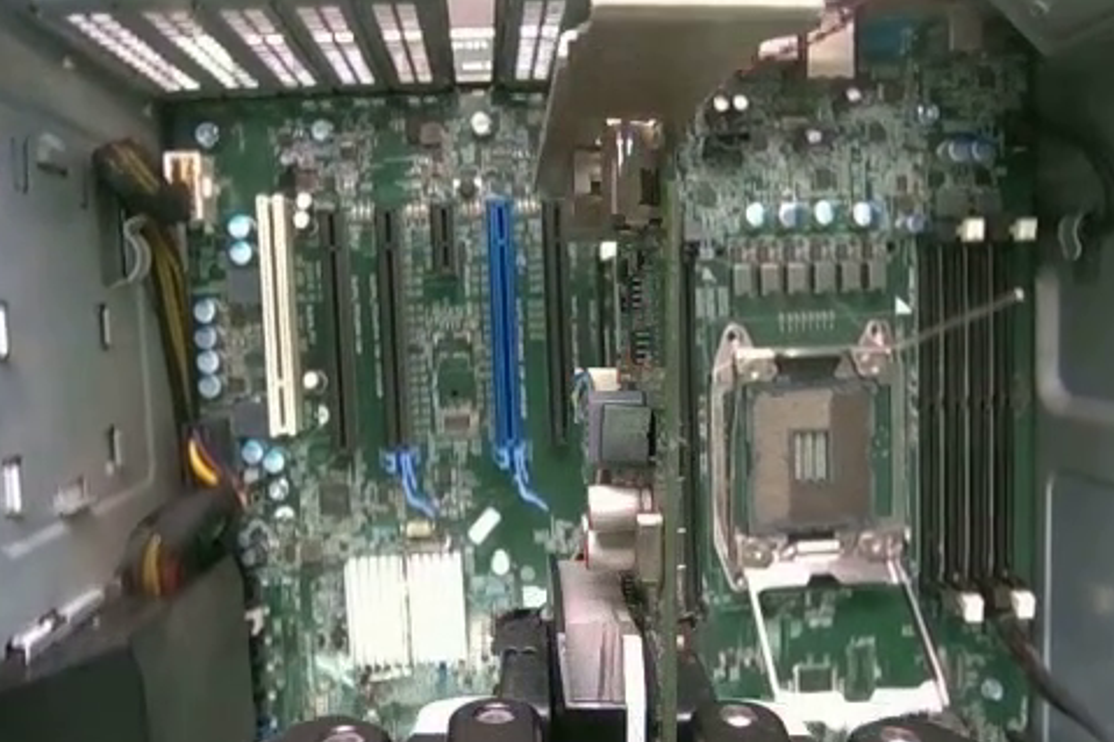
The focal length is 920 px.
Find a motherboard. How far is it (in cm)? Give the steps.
Location: (456, 389)
Endpoints: (204, 413), (1029, 376)
Span in the image = √((1029 − 204)² + (413 − 376)²) = 826 px
True span ≈ 31.9 cm
Distance from the camera = focal length × true span / span in the image = 920 × 31.9 / 826 = 35.5 cm
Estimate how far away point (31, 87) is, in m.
0.241
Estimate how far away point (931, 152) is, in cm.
35.1
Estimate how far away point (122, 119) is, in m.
0.301
